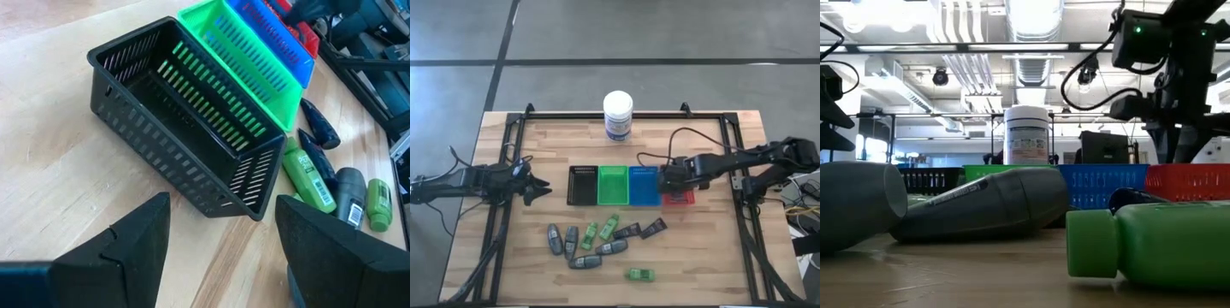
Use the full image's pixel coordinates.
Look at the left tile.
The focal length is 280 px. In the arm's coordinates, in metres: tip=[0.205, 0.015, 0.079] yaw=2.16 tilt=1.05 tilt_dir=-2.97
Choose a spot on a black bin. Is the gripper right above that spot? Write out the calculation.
Black bin: pixel (178, 128)
Going straight down, the gripper lands at: (122, 256)
Error right in the image ≈ 0.039 m
Error up in the image ≈ 0.125 m
Image right, in the arm's axes = (cos(yaw), sin(yaw)) = (cos(2.16), sin(2.16)) = (-0.556, 0.831)
Image up, in the arm's axes = (-sin(yaw), cos(yaw)) = (-0.831, -0.556)
Move = error right × image right + error up × image up = 0.039 × (-0.556, 0.831) + 0.125 × (-0.831, -0.556) = (-0.126, -0.037) m
Goal = tip + move = (0.205, 0.015) + (-0.126, -0.037) = (0.079, -0.022) m
Length of the move = √((-0.126)² + (-0.037)²) = 0.131 m
Lined up (within 0.02 m)? 0.131 ≥ 0.02, so no
